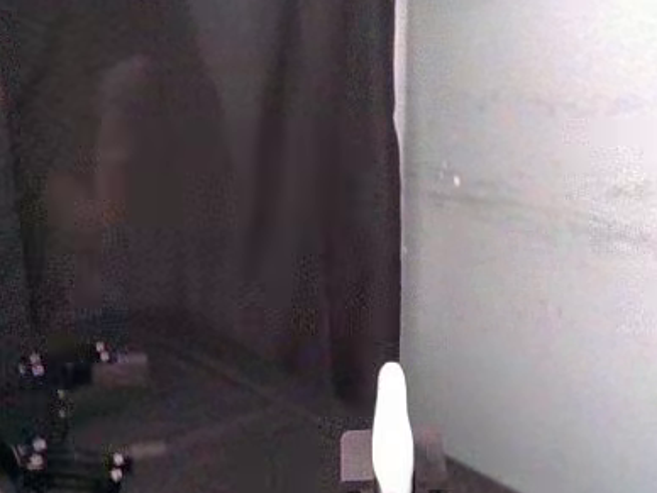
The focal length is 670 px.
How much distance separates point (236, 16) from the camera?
85.7cm

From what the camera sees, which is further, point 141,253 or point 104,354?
point 141,253

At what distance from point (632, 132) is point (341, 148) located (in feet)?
1.260

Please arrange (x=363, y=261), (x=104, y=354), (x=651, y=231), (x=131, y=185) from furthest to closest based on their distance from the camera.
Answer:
(x=363, y=261) → (x=131, y=185) → (x=651, y=231) → (x=104, y=354)

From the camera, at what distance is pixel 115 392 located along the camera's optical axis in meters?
0.686

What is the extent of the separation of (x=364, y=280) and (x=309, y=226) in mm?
112

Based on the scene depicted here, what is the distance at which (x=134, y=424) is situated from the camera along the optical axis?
0.624 meters

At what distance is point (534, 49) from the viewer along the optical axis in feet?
2.562

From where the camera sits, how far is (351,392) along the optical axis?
1008mm

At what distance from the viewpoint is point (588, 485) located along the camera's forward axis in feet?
2.698

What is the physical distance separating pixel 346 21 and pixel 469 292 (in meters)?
0.407

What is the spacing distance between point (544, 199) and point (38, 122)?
0.616 metres

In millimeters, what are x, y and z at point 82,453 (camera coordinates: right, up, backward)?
(-139, -116, -386)

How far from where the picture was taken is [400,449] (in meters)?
0.146

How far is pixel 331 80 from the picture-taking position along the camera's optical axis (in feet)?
2.982

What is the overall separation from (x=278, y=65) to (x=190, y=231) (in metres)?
0.256

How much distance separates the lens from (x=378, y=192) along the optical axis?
3.075 ft

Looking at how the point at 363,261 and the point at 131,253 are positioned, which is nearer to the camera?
the point at 131,253

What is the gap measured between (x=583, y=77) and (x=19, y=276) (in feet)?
2.349

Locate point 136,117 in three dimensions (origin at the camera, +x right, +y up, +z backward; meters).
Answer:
(-0.245, 0.165, -0.847)

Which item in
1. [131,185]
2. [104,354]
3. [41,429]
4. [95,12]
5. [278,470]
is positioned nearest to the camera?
[41,429]

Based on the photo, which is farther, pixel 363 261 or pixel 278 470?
pixel 363 261

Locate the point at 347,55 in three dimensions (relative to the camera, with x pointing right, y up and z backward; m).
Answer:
(0.027, 0.264, -0.902)
